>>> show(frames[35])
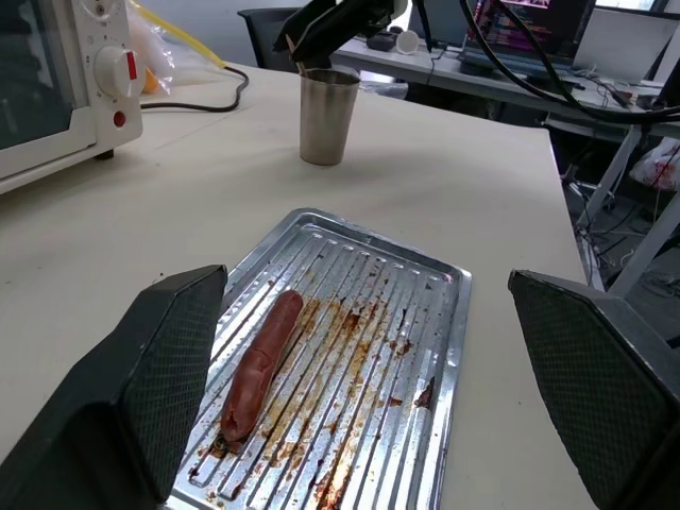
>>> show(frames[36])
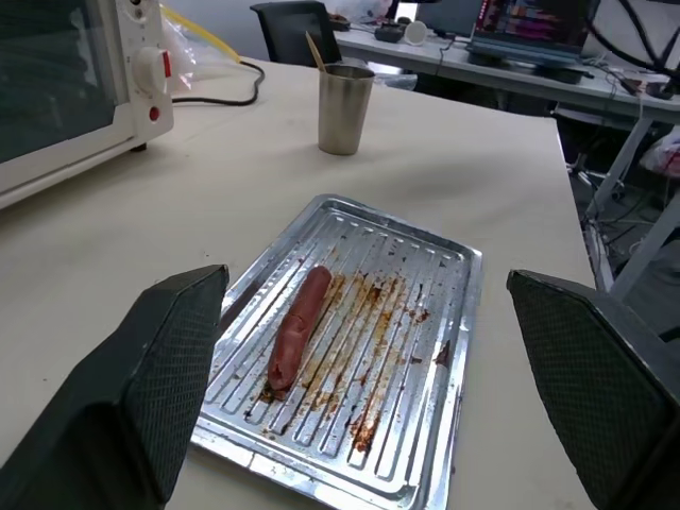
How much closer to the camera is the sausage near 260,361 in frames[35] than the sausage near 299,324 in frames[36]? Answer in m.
0.031
